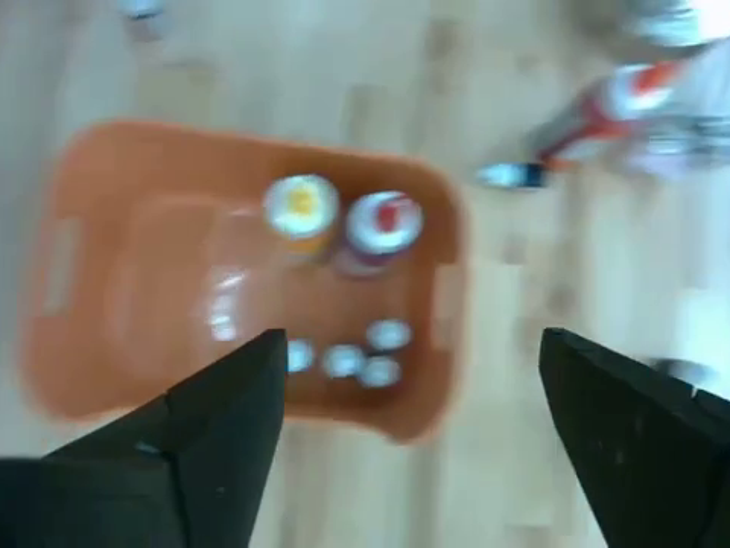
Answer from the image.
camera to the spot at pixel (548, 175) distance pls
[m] 0.354 metres from the camera.
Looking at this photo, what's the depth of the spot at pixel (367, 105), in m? The spot at pixel (367, 105) sits about 0.342 metres away.
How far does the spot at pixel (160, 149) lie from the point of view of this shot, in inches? The spot at pixel (160, 149) sits about 10.2 inches away.
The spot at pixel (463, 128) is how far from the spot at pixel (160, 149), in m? I'd say 0.202 metres.
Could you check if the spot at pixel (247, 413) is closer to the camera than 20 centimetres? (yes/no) yes
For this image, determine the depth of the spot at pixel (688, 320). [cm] Somewhere near 35.8 centimetres.
